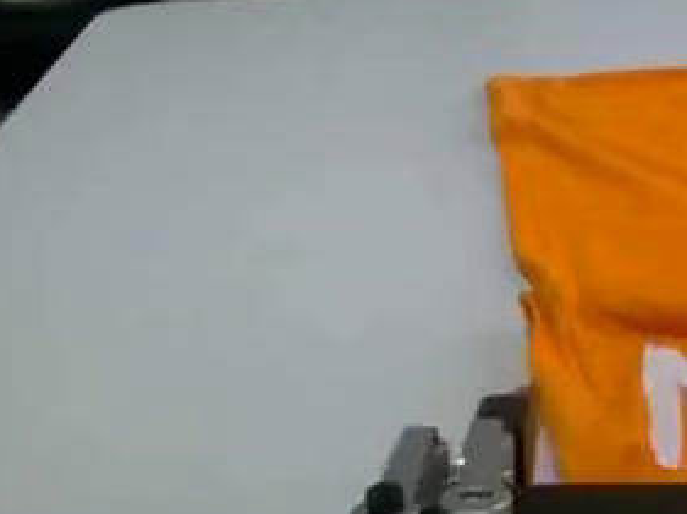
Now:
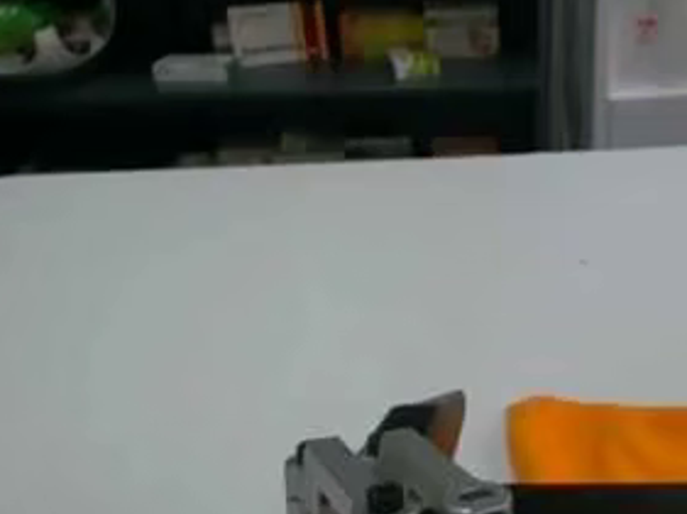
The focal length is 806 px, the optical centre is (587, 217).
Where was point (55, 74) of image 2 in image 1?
[73, 1]
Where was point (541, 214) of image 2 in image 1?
[503, 8]
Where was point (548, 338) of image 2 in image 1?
[509, 60]
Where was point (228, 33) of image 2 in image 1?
out of view
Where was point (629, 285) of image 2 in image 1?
[560, 37]
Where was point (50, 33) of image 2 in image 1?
out of view
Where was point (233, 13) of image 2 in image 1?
out of view
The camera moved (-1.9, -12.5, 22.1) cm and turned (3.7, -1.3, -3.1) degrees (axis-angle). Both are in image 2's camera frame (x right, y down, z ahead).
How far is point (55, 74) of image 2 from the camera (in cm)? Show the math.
In image 1: (73, 1)
Lens distortion: small
Without the rotation = (73, 1) rotated by (-3.7, 1.3, 3.1) degrees = (117, 32)
Shift in x = 117 - 55 = 62 px
Pixels from centre = 117 - 587 = -470 px
Depth = (focal length * move right - pixels from centre * move ahead) / shift = (806 * (-1.9) - (-470) * 22.1) / 62 = (-1531.4 - (-10387)) / 62 = 8855.6 / 62 = 142.8 cm
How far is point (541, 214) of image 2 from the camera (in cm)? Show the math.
In image 1: (503, 8)
Lens distortion: small
Without the rotation = (503, 8) rotated by (-3.7, 1.3, 3.1) degrees = (532, 59)
Shift in y = 59 - 214 = -155 px
Pixels from centre = 59 - 217 = -158 px
Depth = (focal length * move down - pixels from centre * move ahead) / shift = (806 * (-12.5) - (-158) * 22.1) / (-155) = (-10075 - (-3491.8)) / (-155) = -6583.2 / (-155) = 42.5 cm
